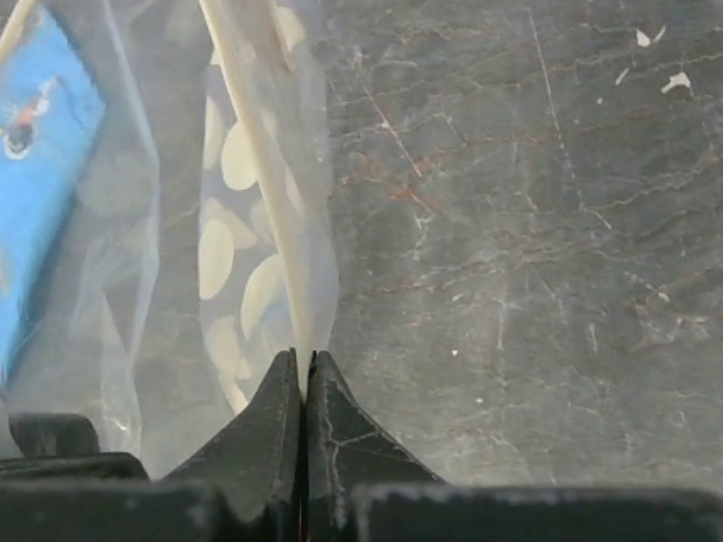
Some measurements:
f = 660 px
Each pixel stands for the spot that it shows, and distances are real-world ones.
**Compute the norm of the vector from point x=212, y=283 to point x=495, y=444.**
My estimate is 198 mm.

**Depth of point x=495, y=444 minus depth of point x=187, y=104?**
About -108 mm.

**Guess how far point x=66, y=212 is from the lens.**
That's 480 mm.

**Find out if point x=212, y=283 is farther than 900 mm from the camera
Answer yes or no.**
no

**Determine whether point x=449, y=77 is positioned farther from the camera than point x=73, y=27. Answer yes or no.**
no

